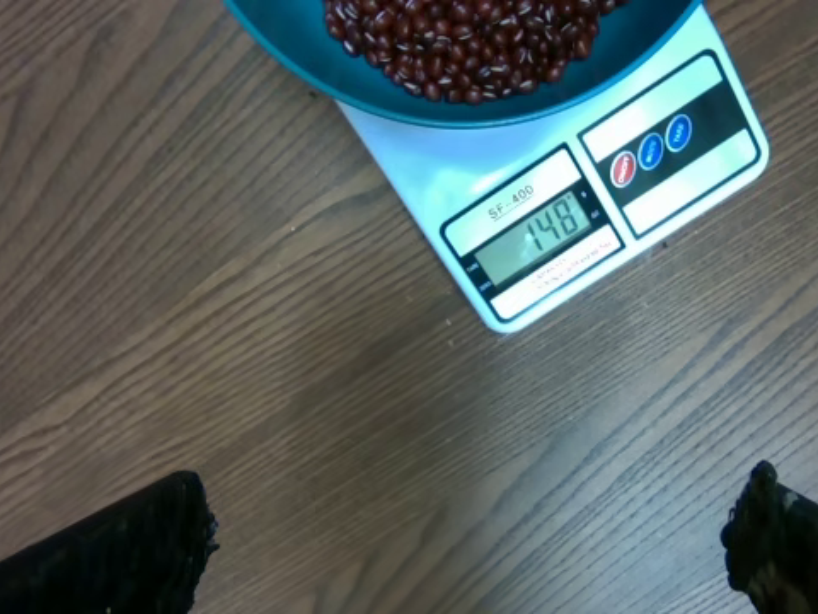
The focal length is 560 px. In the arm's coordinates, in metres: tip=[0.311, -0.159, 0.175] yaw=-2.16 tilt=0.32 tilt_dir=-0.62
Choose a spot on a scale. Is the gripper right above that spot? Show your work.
Scale: at (544, 196)
Spot straight below the gripper: (475, 324)
Error right in the image ≈ 0.030 m
Error up in the image ≈ 0.062 m
Image right, in the arm's axes = (cos(yaw), sin(yaw)) = (cos(-2.16), sin(-2.16)) = (-0.556, -0.831)
Image up, in the arm's axes = (-sin(yaw), cos(yaw)) = (0.831, -0.556)
Move = error right × image right + error up × image up = 0.030 × (-0.556, -0.831) + 0.062 × (0.831, -0.556) = (0.035, -0.059) m
Goal = tip + move = (0.311, -0.159) + (0.035, -0.059) = (0.346, -0.218) m
Length of the move = √(0.035² + (-0.059)²) = 0.069 m
Lined up (within 0.02 m)? 0.069 ≥ 0.02, so no
